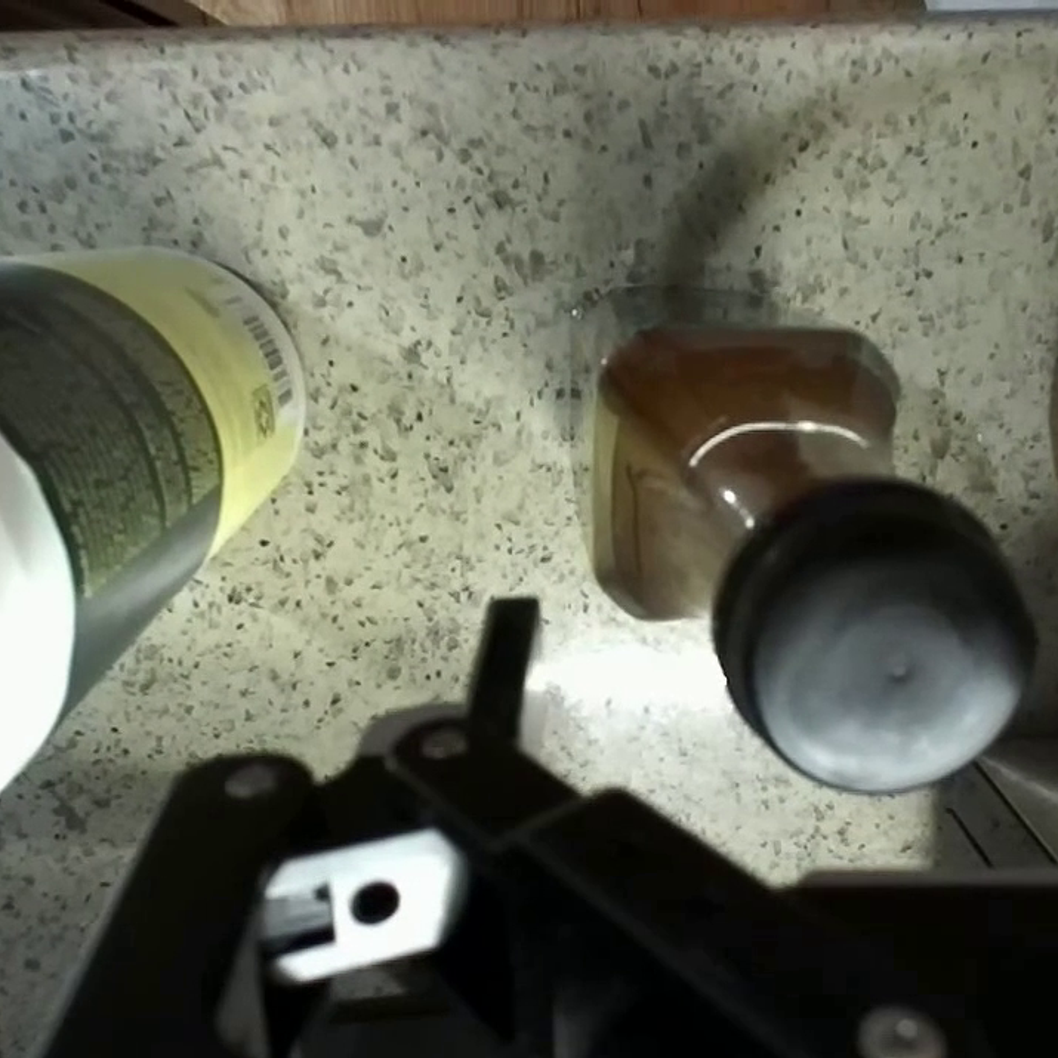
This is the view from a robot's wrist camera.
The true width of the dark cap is 40 millimeters.
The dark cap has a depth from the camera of 140 millimeters.
